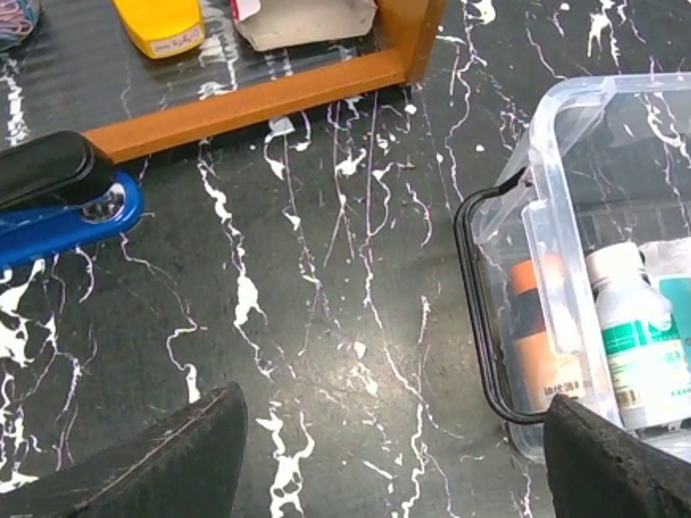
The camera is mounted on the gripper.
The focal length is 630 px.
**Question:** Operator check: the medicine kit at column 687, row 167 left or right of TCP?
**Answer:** Right, no doubt.

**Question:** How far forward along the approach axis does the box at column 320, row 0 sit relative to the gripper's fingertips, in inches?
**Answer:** 12 in in the pointing direction.

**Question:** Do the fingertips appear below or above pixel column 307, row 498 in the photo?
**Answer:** In the photo, the fingertips are above pixel column 307, row 498.

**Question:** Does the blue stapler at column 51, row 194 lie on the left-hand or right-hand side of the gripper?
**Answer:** Left.

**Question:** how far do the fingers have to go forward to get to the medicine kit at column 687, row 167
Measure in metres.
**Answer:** I'd say 0.24 m.

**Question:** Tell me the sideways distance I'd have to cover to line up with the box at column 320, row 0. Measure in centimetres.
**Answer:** 5 cm left to line up with the box at column 320, row 0.

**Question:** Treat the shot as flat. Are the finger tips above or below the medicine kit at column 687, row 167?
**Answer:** In the shot, the finger tips are below the medicine kit at column 687, row 167.

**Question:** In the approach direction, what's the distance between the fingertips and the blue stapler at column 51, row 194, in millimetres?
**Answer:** I'd say 151 mm.

